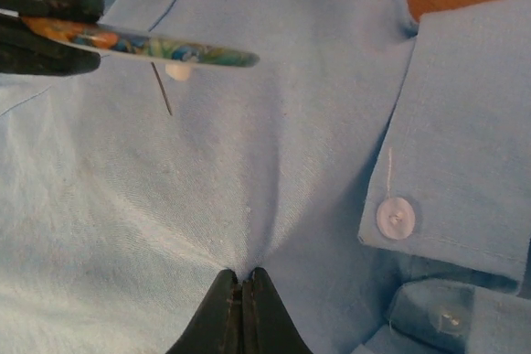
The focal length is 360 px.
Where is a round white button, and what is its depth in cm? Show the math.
Pixel: (396, 215)
Edge pixels: (396, 198), (396, 239)
Size in the image = 239 - 198 = 41 px
Physical size ≈ 1.1 cm
Distance = focal length · physical size / size in the image = 360 · 1.1 / 41 = 9.7 cm
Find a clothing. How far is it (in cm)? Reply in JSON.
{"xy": [99, 210], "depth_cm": 16.6}
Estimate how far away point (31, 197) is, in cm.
18.9
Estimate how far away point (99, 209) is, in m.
0.166
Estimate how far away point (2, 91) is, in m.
0.210
